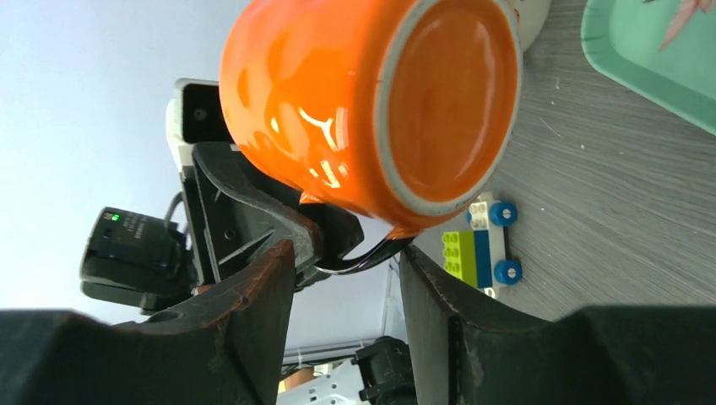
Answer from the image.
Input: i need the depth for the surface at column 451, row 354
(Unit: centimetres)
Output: The range from the camera to the surface at column 451, row 354 is 7.2 centimetres.
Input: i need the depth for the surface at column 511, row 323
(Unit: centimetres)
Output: The range from the camera to the surface at column 511, row 323 is 6.8 centimetres.
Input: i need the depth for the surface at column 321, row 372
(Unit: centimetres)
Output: The range from the camera to the surface at column 321, row 372 is 51.1 centimetres.
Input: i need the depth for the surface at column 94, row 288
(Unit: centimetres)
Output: The range from the camera to the surface at column 94, row 288 is 26.5 centimetres.
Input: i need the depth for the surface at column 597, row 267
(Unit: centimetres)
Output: The range from the camera to the surface at column 597, row 267 is 30.4 centimetres.
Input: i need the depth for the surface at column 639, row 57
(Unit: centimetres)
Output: The range from the camera to the surface at column 639, row 57 is 26.0 centimetres.
